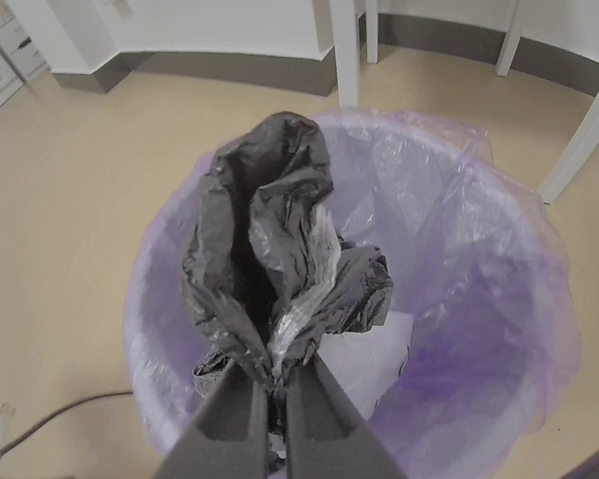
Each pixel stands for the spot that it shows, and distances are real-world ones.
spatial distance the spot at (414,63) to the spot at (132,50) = 0.882 metres
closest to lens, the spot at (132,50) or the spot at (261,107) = The spot at (261,107)
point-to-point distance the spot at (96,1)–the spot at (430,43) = 1.030 metres
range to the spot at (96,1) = 0.534 metres
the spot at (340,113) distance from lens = 0.184 metres
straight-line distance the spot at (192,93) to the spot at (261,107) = 0.242 metres
